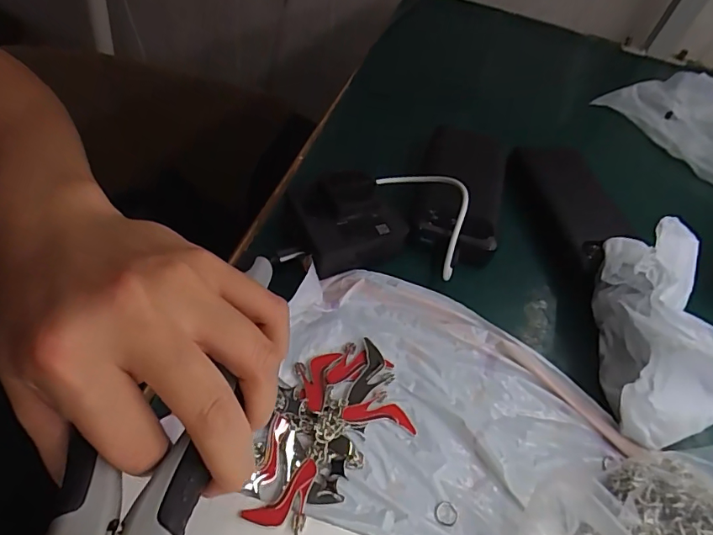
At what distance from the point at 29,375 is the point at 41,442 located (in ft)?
0.12

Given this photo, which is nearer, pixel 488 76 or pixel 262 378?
pixel 262 378

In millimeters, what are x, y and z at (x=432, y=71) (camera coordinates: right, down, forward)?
(127, -331, 820)

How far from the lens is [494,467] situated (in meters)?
0.29

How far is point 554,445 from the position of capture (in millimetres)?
311

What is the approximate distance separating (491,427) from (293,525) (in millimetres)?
136

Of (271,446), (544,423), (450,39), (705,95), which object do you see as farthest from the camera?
(450,39)

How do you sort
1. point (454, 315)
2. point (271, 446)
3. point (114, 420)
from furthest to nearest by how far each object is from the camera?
point (454, 315)
point (271, 446)
point (114, 420)

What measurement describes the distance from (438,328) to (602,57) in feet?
2.09

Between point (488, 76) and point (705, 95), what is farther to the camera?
point (488, 76)

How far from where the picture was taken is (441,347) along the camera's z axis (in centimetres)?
34.0

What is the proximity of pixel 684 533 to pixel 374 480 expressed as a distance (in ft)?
0.55

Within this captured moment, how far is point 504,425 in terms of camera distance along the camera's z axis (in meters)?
0.31

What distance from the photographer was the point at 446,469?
0.946ft

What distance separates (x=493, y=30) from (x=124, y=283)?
76.7 cm

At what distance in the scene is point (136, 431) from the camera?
0.15 meters

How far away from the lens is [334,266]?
0.35 meters

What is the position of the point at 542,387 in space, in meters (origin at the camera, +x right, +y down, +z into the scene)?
(0.124, 0.080, 0.330)

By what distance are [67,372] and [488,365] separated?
268 millimetres

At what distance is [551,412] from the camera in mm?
323

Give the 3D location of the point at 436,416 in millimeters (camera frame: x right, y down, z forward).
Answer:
(50, 95, 308)

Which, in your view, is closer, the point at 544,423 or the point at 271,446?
the point at 271,446

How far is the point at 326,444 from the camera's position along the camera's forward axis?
281mm
